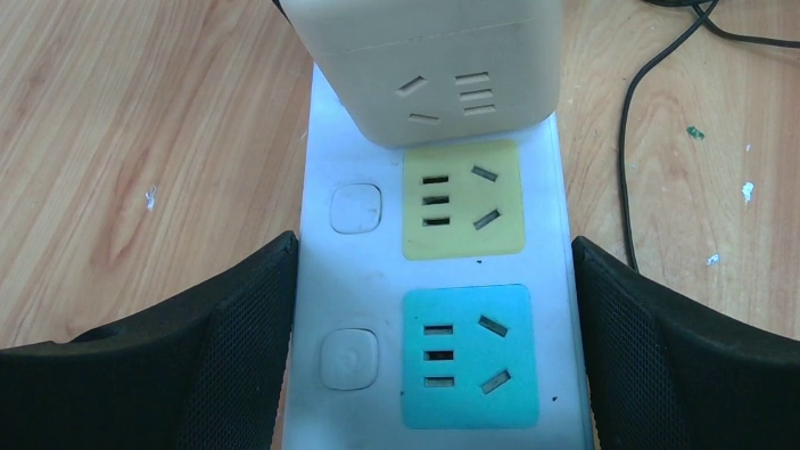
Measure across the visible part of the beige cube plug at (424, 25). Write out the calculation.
Real span ≈ 5.3 cm
Edge pixels: (293, 25), (560, 25)
Span in pixels = 560 − 293 = 267 px
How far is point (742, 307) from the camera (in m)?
0.15
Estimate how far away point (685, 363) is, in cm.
8.2
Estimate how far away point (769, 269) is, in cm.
14.9
